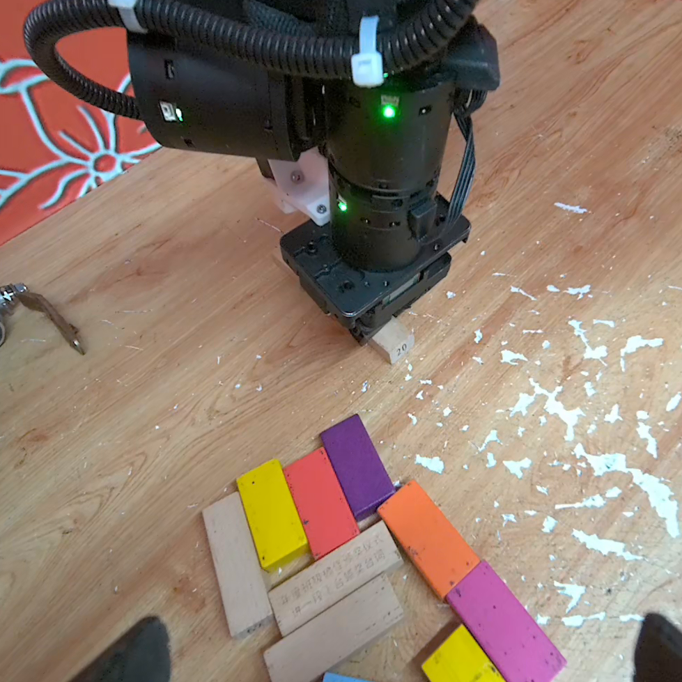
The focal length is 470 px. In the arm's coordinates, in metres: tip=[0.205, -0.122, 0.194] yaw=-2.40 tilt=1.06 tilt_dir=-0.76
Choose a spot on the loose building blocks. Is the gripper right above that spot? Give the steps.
Loose building blocks: at (336, 646)
Where the gripper would land: (442, 679)
Error right in the picture ≈ -0.056 m
Error up in the picture ≈ 0.015 m
Picture right, in the arm's axes = (cos(yaw), sin(yaw)) = (cos(-2.40), sin(-2.40)) = (-0.737, -0.675)
Picture up, in the arm's axes = (-sin(yaw), cos(yaw)) = (0.675, -0.737)
Move = error right × picture right + error up × picture up = -0.056 × (-0.737, -0.675) + 0.015 × (0.675, -0.737) = (0.051, 0.027) m
New position = tip + move = (0.205, -0.122) + (0.051, 0.027) = (0.256, -0.095) m
Length of the move = √(0.051² + 0.027²) = 0.058 m
Lined up (within 0.02 m)? 0.058 ≥ 0.02, so no
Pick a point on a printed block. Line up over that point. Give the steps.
Printed block: at (336, 574)
Where the gripper would land: (442, 679)
Error right in the picture ≈ -0.059 m
Error up in the picture ≈ 0.048 m
Picture right, in the arm's axes = (cos(yaw), sin(yaw)) = (cos(-2.40), sin(-2.40)) = (-0.737, -0.675)
Picture up, in the arm's axes = (-sin(yaw), cos(yaw)) = (0.675, -0.737)
Move = error right × picture right + error up × picture up = -0.059 × (-0.737, -0.675) + 0.048 × (0.675, -0.737) = (0.076, 0.004) m
New position = tip + move = (0.205, -0.122) + (0.076, 0.004) = (0.281, -0.118) m
Length of the move = √(0.076² + 0.004²) = 0.076 m
Lined up to begin with (within 0.02 m)? 0.076 ≥ 0.02, so no
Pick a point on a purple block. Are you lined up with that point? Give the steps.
Purple block: at (356, 465)
Where the gripper would land: (442, 679)
Error right in the picture ≈ -0.049 m
Error up in the picture ≈ 0.110 m
Picture right, in the arm's axes = (cos(yaw), sin(yaw)) = (cos(-2.40), sin(-2.40)) = (-0.737, -0.675)
Picture up, in the arm's axes = (-sin(yaw), cos(yaw)) = (0.675, -0.737)
Move = error right × picture right + error up × picture up = -0.049 × (-0.737, -0.675) + 0.110 × (0.675, -0.737) = (0.110, -0.048) m
New position = tip + move = (0.205, -0.122) + (0.110, -0.048) = (0.315, -0.170) m
Length of the move = √(0.110² + (-0.048)²) = 0.120 m
Lined up (within 0.02 m)? 0.120 ≥ 0.02, so no
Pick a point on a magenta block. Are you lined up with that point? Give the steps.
Magenta block: at (505, 631)
Where the gripper would land: (442, 679)
Error right in the picture ≈ 0.033 m
Error up in the picture ≈ 0.020 m
Picture right, in the arm's axes = (cos(yaw), sin(yaw)) = (cos(-2.40), sin(-2.40)) = (-0.737, -0.675)
Picture up, in the arm's axes = (-sin(yaw), cos(yaw)) = (0.675, -0.737)
Move = error right × picture right + error up × picture up = 0.033 × (-0.737, -0.675) + 0.020 × (0.675, -0.737) = (-0.011, -0.037) m
New position = tip + move = (0.205, -0.122) + (-0.011, -0.037) = (0.194, -0.159) m
Length of the move = √((-0.011)² + (-0.037)²) = 0.039 m
Lined up (within 0.02 m)? 0.039 ≥ 0.02, so no
